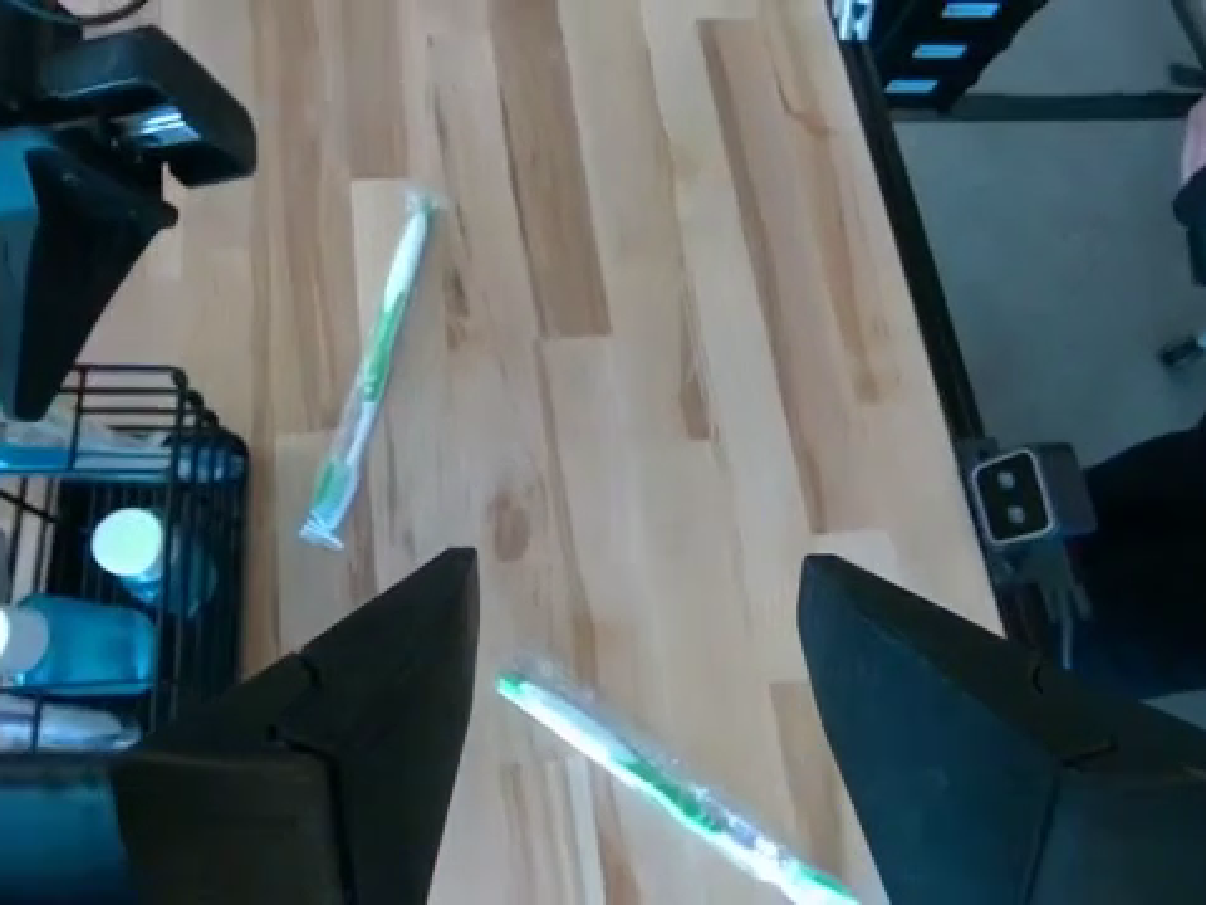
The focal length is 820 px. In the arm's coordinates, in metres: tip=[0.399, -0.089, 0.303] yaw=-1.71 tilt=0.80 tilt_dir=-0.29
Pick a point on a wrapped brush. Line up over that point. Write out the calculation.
Wrapped brush: pixel (368, 411)
Where the gripper would land: (491, 769)
Error right in the picture ≈ -0.069 m
Error up in the picture ≈ 0.162 m
Picture right, in the arm's axes = (cos(yaw), sin(yaw)) = (cos(-1.71), sin(-1.71)) = (-0.139, -0.990)
Picture up, in the arm's axes = (-sin(yaw), cos(yaw)) = (0.990, -0.139)
Move = error right × picture right + error up × picture up = -0.069 × (-0.139, -0.990) + 0.162 × (0.990, -0.139) = (0.170, 0.046) m
New position = tip + move = (0.399, -0.089) + (0.170, 0.046) = (0.569, -0.043) m
Distance to move = √(0.170² + 0.046²) = 0.176 m
Lined up before moving (within 0.02 m)? 0.176 ≥ 0.02, so no
